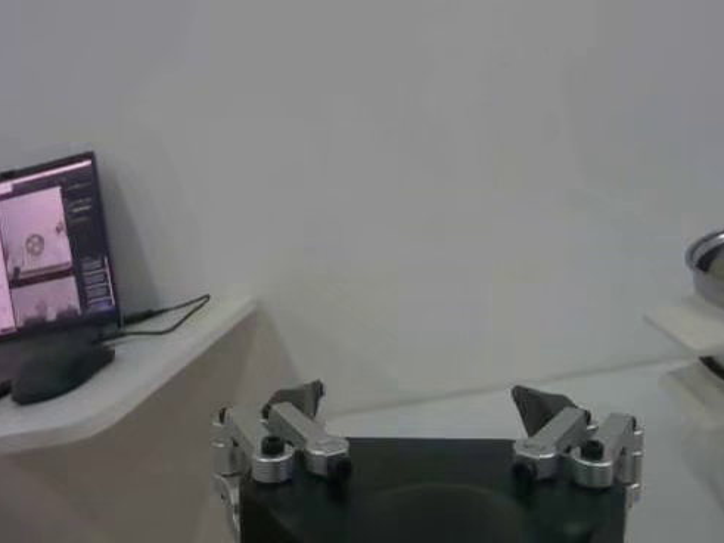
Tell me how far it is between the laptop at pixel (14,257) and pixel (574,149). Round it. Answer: 80 centimetres
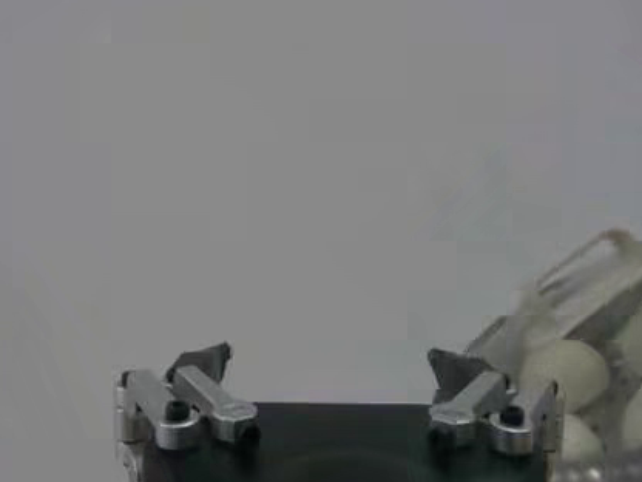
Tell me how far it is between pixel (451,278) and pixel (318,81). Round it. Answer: 29 centimetres
